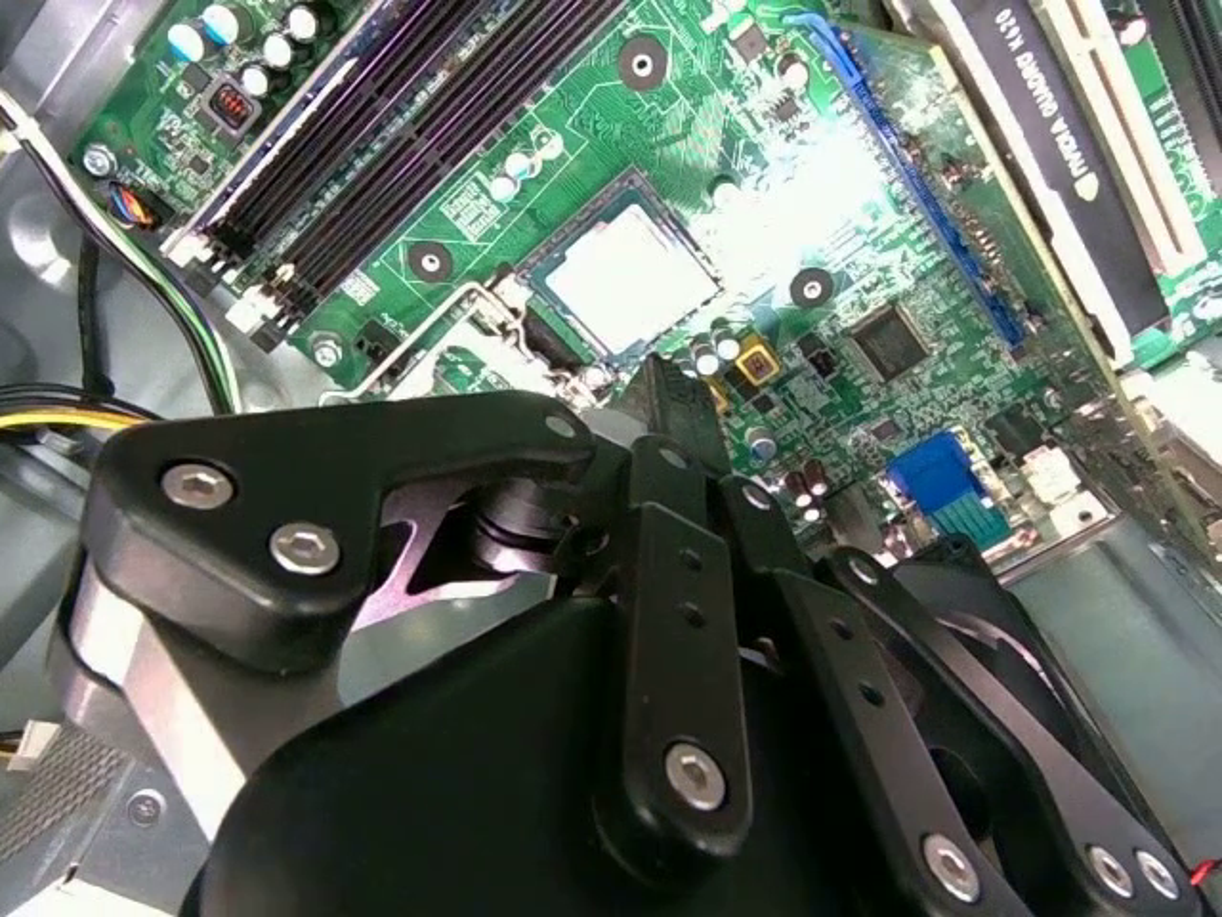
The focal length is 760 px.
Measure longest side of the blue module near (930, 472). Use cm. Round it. 4 cm.
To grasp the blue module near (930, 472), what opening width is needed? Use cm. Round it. 2 cm.
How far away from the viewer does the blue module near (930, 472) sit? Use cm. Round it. 23 cm.
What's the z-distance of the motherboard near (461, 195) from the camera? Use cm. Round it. 20 cm.
